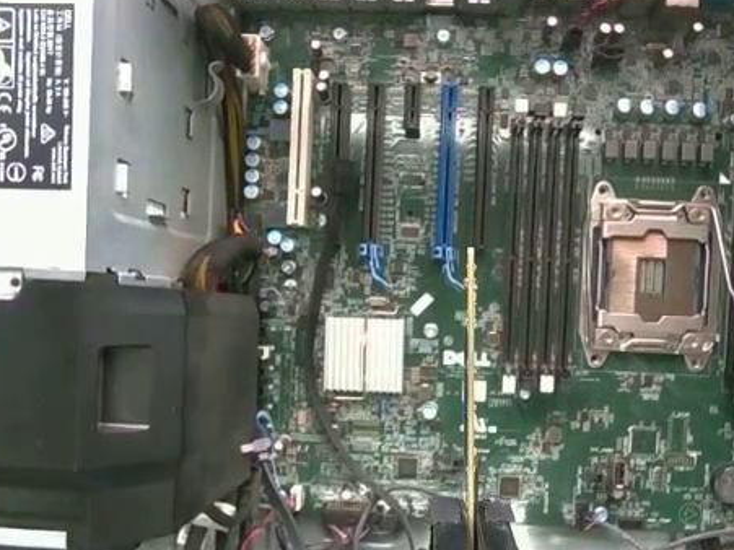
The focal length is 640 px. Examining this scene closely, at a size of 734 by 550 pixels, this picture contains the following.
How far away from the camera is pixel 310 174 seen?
370 millimetres

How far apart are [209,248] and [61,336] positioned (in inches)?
3.62

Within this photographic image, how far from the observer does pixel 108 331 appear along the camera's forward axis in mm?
236

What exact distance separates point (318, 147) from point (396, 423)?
164mm

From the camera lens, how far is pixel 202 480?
10.94 inches

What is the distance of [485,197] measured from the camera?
359 millimetres

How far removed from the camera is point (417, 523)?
0.355 metres

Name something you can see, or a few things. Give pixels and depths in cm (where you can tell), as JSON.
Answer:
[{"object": "ram", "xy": [472, 383]}, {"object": "motherboard", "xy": [393, 461], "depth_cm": 36.0}, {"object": "processor socket", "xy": [648, 274], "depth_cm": 34.5}]

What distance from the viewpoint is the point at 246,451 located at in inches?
10.93

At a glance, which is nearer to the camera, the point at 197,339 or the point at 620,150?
the point at 197,339

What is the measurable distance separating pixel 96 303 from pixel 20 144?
0.062 m

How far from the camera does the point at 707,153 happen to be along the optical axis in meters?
0.340

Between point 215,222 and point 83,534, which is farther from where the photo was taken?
point 215,222

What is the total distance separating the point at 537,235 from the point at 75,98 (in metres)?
0.232

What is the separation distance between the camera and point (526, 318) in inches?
13.81

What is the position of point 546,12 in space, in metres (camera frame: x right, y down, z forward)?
(0.101, -0.147, 0.361)

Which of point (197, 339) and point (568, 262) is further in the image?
point (568, 262)

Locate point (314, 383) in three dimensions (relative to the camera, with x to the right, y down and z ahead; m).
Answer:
(-0.029, 0.062, 0.365)
